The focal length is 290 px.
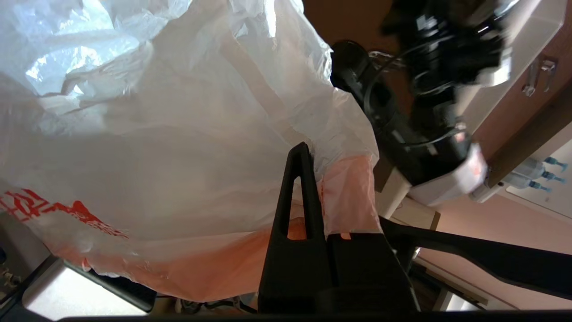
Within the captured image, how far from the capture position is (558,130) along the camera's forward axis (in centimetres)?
82.5

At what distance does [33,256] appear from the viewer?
50.6 centimetres

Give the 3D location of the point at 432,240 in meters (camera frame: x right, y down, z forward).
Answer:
(0.105, 0.055, 0.210)

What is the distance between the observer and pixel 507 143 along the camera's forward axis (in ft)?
3.356

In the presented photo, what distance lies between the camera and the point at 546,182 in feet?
3.319

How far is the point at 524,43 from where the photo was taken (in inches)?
18.85

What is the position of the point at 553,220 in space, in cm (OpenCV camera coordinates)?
(101.9, 21.7, 110.9)

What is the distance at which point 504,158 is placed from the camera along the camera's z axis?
102.9cm

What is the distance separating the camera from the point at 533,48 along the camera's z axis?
1.588 ft

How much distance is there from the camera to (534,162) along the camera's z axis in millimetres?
950

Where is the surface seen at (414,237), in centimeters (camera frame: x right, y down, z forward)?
(9.5, 5.5, 21.6)

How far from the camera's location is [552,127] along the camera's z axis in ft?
2.773
